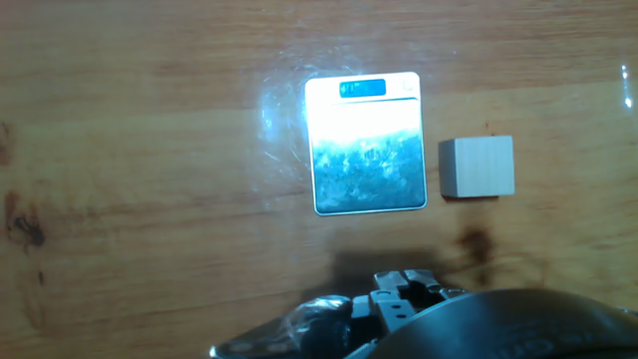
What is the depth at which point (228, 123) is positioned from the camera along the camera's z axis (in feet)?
1.410

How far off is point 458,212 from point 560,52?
17.9 centimetres

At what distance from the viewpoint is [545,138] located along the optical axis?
429mm

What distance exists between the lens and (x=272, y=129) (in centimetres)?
43.0

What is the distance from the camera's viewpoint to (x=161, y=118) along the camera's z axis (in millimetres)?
430

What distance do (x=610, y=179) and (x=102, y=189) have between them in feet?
1.583

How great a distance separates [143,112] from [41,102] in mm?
97

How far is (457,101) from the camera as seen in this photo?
0.428 metres

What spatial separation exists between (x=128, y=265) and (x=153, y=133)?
5.06 inches

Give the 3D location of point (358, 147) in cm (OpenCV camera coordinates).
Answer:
(3.0, -3.3, 41.6)

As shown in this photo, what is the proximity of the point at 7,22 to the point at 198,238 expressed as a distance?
0.276 metres

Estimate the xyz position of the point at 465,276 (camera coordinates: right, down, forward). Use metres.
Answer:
(0.133, 0.090, 0.432)

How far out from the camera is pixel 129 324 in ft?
1.419

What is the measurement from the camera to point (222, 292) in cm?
43.2

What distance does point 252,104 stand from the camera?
429 millimetres

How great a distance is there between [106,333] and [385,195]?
0.296m

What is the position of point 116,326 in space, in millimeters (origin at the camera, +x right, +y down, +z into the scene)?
(-200, 137, 432)

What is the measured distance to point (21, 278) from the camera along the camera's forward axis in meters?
0.431
